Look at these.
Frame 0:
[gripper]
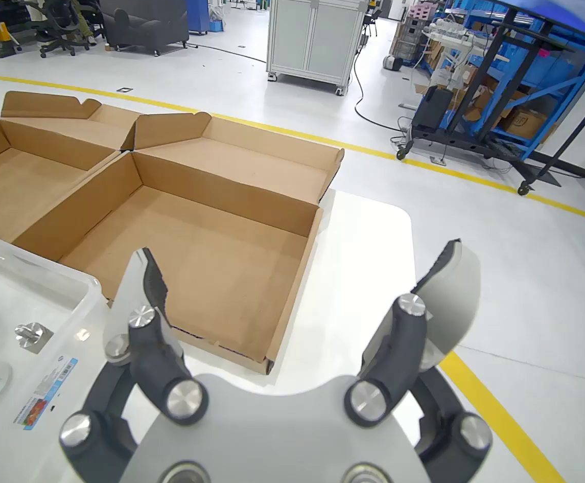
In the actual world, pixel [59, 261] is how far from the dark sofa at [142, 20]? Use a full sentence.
The straight-line distance between pixel [59, 261] and the dark sofa at [142, 20] is 4.21 metres.
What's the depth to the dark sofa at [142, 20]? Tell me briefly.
The dark sofa at [142, 20] sits 2.85 metres from the camera.
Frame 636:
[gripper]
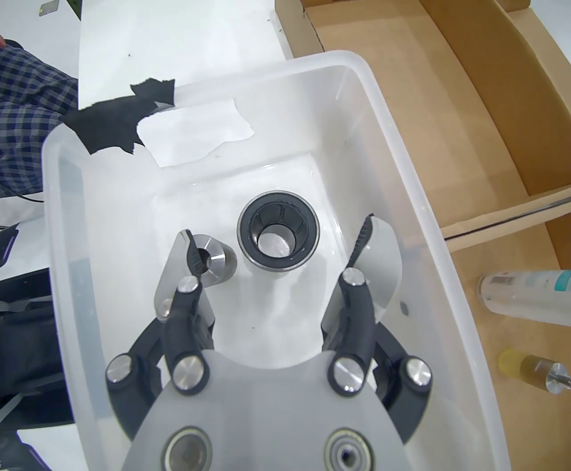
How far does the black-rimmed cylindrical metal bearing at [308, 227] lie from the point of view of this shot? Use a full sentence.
From the viewpoint of this photo, the black-rimmed cylindrical metal bearing at [308, 227] is 0.13 metres away.
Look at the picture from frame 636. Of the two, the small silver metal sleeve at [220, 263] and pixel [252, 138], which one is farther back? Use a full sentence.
Of the small silver metal sleeve at [220, 263] and pixel [252, 138], the one sitting further away is pixel [252, 138].
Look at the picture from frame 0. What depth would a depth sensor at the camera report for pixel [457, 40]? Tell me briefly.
Pixel [457, 40] appears at a camera distance of 1.44 metres.
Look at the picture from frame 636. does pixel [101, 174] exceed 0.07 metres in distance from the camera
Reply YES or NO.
YES
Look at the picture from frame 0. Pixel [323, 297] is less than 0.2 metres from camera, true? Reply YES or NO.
NO
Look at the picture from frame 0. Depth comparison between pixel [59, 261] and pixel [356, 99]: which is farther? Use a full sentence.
Between pixel [59, 261] and pixel [356, 99], the more distant from the lens is pixel [356, 99].
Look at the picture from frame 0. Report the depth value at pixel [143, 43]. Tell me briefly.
The distance from the camera to pixel [143, 43] is 3.04 metres.
